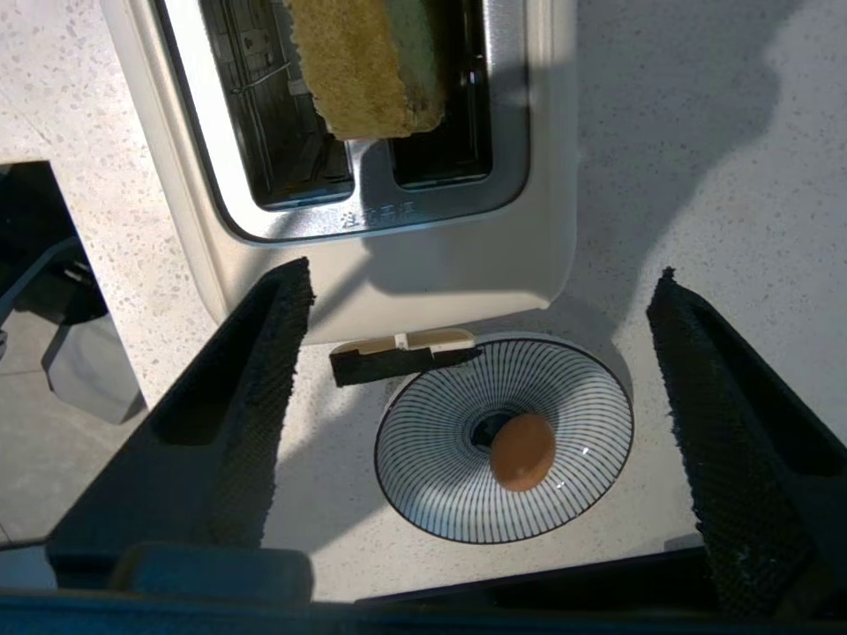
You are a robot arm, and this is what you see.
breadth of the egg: 0.043 m
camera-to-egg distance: 0.381 m
